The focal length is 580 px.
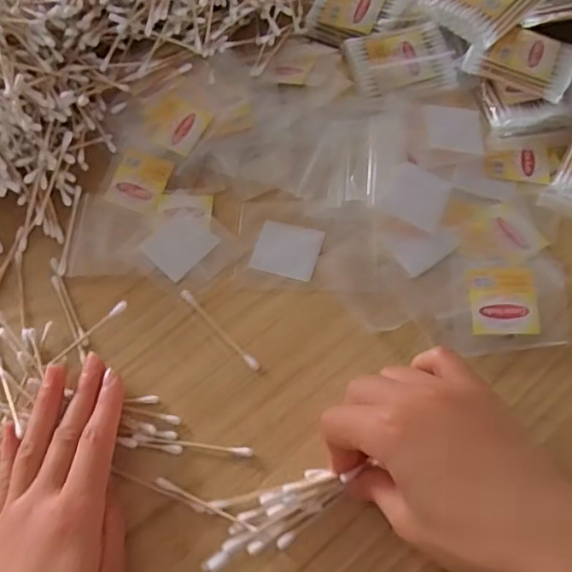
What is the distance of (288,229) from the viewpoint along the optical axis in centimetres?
38.0

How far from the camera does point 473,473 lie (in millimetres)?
225

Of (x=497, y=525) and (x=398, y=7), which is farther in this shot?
(x=398, y=7)

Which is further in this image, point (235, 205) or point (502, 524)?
point (235, 205)

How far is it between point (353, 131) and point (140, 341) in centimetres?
20.1

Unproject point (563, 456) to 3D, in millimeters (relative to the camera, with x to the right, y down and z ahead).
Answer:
(150, 92, 312)

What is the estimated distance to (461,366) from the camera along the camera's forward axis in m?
0.29

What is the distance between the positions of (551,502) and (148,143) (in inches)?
12.75

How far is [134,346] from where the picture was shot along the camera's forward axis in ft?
1.13

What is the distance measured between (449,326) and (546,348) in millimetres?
56

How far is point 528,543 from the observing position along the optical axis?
8.30 inches

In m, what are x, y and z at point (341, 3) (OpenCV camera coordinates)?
(0.044, -0.220, 0.449)

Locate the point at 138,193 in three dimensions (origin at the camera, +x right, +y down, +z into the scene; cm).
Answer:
(-10.0, -6.3, 39.1)

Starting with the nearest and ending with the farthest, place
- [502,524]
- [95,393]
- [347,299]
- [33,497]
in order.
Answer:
[502,524] → [33,497] → [95,393] → [347,299]

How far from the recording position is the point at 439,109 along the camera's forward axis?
0.41 m

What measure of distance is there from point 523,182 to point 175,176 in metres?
0.24

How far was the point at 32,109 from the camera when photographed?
1.303 ft

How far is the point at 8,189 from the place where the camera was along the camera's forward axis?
0.37 m

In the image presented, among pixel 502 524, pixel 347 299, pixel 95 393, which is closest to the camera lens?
pixel 502 524

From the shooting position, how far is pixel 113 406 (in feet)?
1.02

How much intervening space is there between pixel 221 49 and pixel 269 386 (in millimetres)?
266

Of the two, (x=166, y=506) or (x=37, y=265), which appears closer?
(x=166, y=506)

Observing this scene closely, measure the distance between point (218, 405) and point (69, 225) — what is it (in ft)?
0.53
